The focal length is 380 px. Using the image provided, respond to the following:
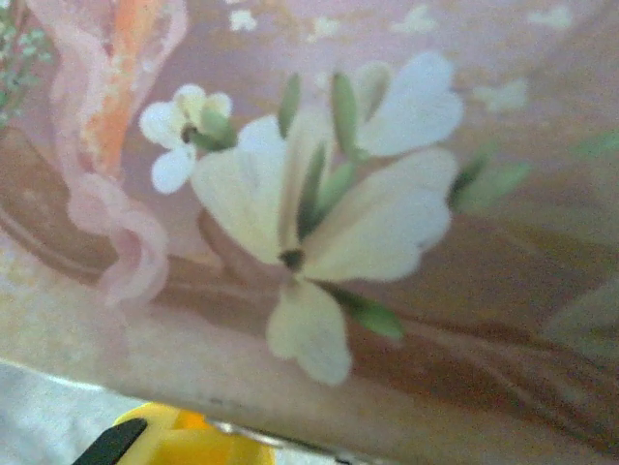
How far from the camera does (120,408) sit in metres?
0.20

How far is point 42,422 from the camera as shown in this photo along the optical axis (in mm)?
222

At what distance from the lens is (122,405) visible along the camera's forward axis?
20.4cm

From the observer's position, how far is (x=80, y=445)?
21.5 cm

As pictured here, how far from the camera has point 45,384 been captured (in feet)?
0.72

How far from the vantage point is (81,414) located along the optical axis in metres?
0.21

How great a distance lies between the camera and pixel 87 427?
0.21 meters

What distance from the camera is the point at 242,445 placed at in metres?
0.06
